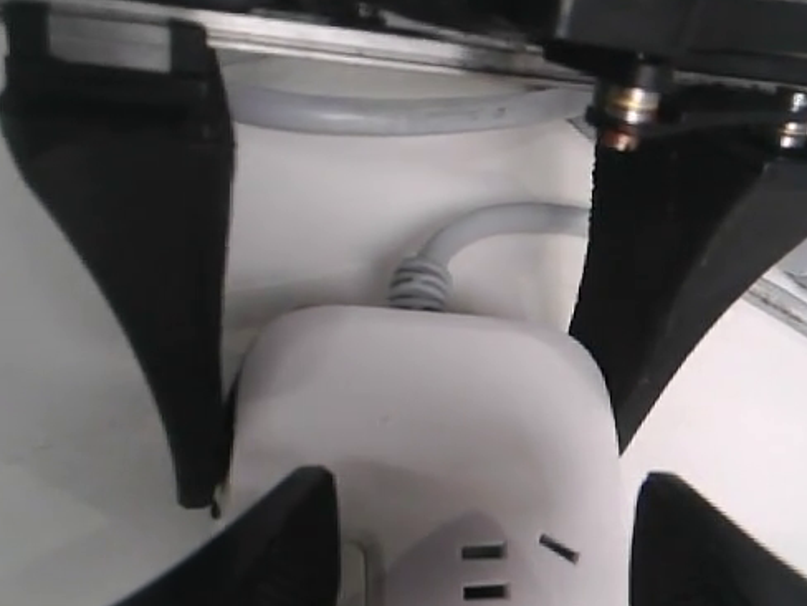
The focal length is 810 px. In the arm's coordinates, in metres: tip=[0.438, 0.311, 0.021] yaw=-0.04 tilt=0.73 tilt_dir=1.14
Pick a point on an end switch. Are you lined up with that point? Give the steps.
End switch: pixel (351, 603)
Where the gripper would land if it went straight down: (450, 578)
Offset right in the picture ≈ -0.016 m
Offset up in the picture ≈ -0.004 m
Picture right, in the arm's axes = (cos(yaw), sin(yaw)) = (cos(-0.04), sin(-0.04)) = (0.999, -0.040)
Picture up, in the arm's axes = (-sin(yaw), cos(yaw)) = (0.040, 0.999)
Move = offset right × picture right + offset up × picture up = -0.016 × (0.999, -0.040) + (-0.004) × (0.040, 0.999) = (-0.016, -0.003) m
Goal = tip + move = (0.438, 0.311) + (-0.016, -0.003) = (0.422, 0.308) m
Length of the move = √((-0.016)² + (-0.003)²) = 0.016 m
Lined up (within 0.02 m)? 0.016 < 0.02, so yes
